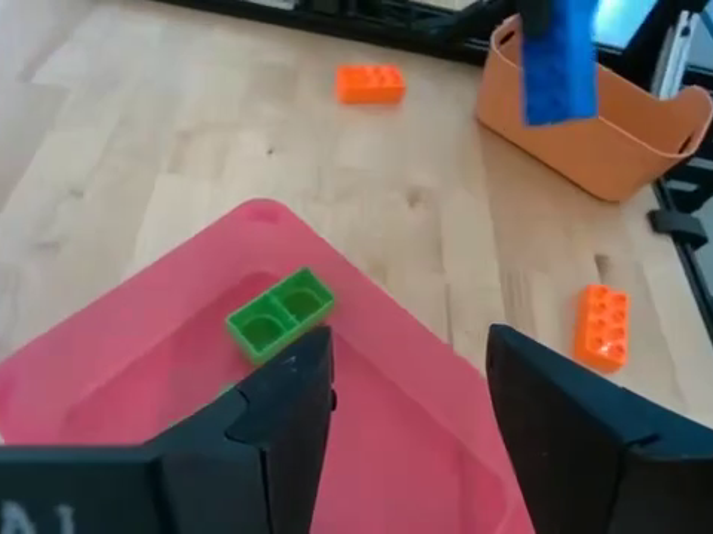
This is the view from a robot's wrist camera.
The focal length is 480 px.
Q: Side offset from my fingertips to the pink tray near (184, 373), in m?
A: 0.12 m to the left
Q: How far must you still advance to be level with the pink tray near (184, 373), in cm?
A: 16 cm
